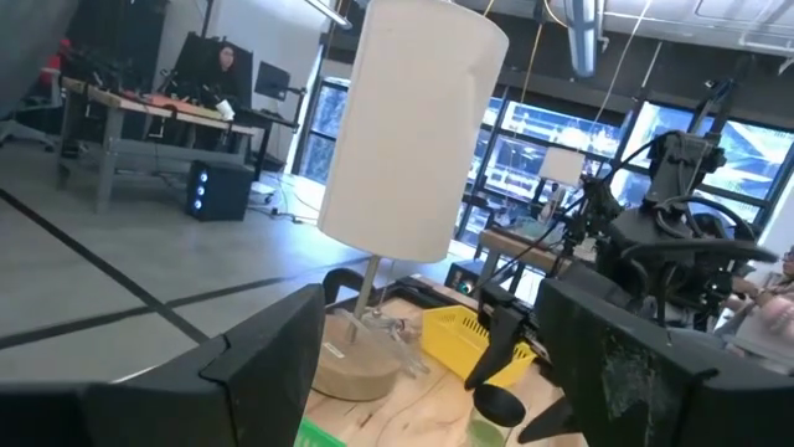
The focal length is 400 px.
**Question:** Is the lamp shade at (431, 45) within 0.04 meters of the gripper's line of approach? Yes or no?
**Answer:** No.

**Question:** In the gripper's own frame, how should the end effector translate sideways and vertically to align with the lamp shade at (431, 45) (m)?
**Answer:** 0.018 meters right / 0.087 meters up.

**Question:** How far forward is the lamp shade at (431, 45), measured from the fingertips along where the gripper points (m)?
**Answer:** Roughly 0.308 meters.

